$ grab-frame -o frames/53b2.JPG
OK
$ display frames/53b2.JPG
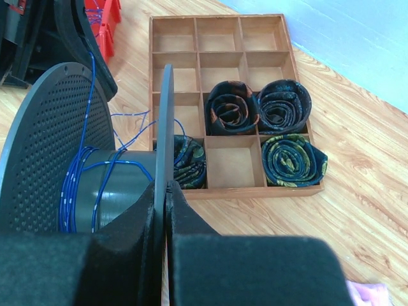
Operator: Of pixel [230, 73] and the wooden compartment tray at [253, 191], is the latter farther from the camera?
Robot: Nope
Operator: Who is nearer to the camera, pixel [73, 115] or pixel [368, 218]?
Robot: Pixel [73, 115]
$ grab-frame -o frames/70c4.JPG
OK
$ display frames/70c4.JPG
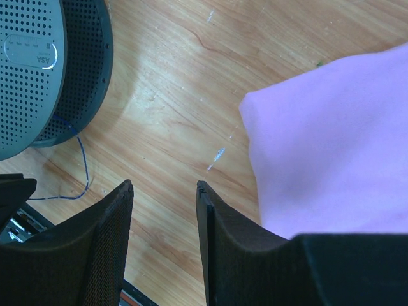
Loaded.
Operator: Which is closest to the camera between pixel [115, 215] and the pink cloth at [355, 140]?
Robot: Pixel [115, 215]
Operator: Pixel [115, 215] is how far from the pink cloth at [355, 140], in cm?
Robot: 16.6 cm
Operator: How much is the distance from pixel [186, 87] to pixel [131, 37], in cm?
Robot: 6.6 cm
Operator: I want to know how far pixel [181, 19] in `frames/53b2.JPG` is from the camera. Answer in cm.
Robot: 52.4 cm
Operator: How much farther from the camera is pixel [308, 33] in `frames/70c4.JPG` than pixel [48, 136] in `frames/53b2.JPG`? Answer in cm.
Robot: 7.4 cm
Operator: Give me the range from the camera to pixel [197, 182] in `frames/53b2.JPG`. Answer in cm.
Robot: 40.9 cm
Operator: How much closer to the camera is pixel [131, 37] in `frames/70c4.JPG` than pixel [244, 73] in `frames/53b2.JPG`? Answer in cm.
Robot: 27.3 cm
